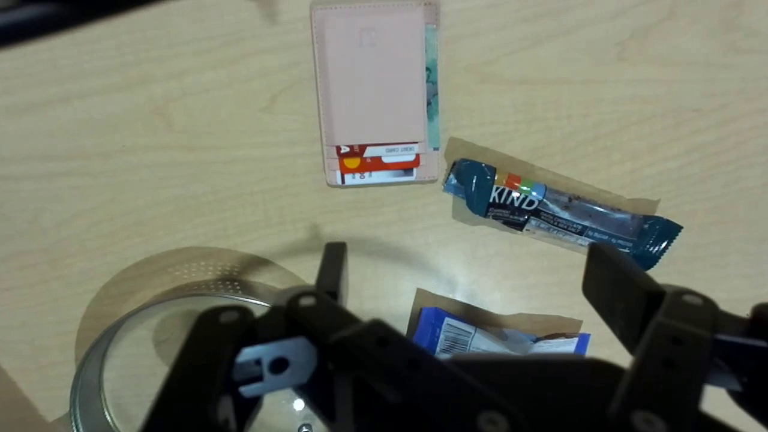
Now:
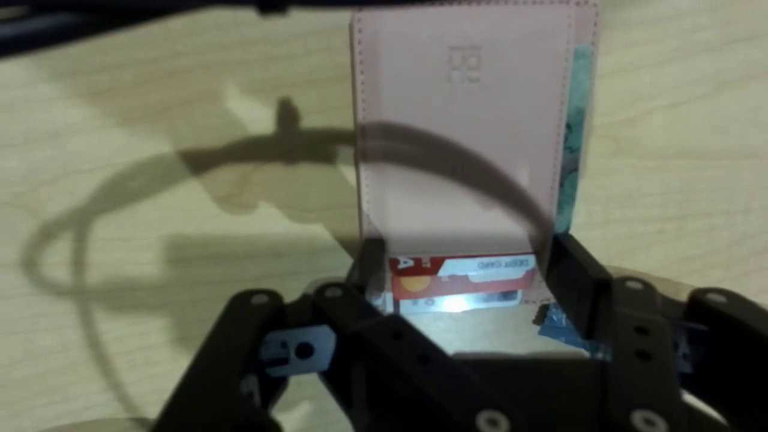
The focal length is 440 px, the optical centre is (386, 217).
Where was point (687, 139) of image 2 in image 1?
[523, 72]
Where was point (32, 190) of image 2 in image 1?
[166, 106]
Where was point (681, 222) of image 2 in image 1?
[528, 124]
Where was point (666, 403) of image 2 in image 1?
on the gripper
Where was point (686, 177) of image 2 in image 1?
[527, 96]
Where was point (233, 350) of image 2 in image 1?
on the gripper
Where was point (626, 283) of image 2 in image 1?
on the gripper
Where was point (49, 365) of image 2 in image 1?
[167, 210]
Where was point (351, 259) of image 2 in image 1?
on the gripper
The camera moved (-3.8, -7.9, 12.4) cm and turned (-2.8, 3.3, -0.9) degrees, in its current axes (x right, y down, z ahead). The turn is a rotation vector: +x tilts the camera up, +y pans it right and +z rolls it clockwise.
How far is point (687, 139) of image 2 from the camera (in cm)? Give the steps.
Match in image 1: (523, 72)
Lens distortion: small
Corrected for the turn = (523, 72) rotated by (2.8, -3.3, 0.9) degrees = (500, 52)
Shift in x = 500 - 687 = -187 px
Pixels from centre = 500 - 386 = 114 px
Depth = (focal length * move right - pixels from centre * move ahead) / shift = (440 * (-3.8) - 114 * 12.4) / (-187) = (-1672 - 1413.6) / (-187) = -3085.6 / (-187) = 16.5 cm
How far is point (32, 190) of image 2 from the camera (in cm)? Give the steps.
Match in image 1: (166, 106)
Lens distortion: small
Corrected for the turn = (166, 106) rotated by (2.8, -3.3, 0.9) degrees = (132, 75)
Shift in y = 75 - 190 = -115 px
Pixels from centre = 75 - 217 = -142 px
Depth = (focal length * move down - pixels from centre * move ahead) / shift = (440 * (-7.9) - (-142) * 12.4) / (-115) = (-3476 - (-1760.8)) / (-115) = -1715.2 / (-115) = 14.9 cm
